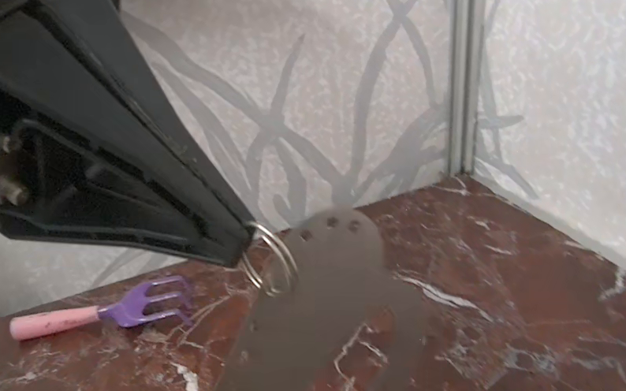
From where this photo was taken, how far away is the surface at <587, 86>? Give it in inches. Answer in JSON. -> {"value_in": 25.7}
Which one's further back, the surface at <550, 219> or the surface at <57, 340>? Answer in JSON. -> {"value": "surface at <550, 219>"}
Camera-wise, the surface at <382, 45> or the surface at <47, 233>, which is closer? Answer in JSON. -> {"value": "surface at <47, 233>"}
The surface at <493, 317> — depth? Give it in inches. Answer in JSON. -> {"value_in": 21.6}
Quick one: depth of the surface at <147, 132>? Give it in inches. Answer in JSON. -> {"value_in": 5.5}
